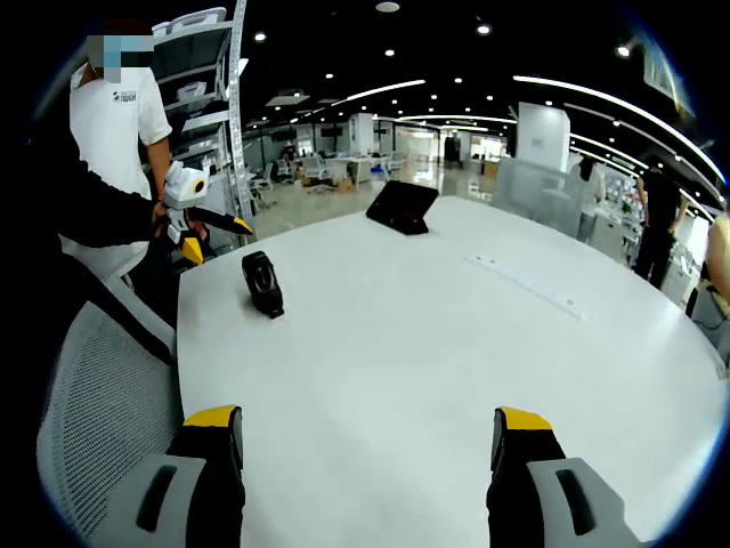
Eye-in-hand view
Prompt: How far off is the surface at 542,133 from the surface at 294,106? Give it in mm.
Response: 5062

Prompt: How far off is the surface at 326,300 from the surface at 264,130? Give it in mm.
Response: 6033

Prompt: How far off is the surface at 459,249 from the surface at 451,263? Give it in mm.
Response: 71

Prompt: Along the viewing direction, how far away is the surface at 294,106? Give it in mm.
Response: 4089

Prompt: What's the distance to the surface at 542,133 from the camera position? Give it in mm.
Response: 2715

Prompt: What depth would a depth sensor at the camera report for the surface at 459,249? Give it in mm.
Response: 493

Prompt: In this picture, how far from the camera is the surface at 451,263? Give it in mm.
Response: 444

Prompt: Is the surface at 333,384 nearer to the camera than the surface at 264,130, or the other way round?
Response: surface at 333,384

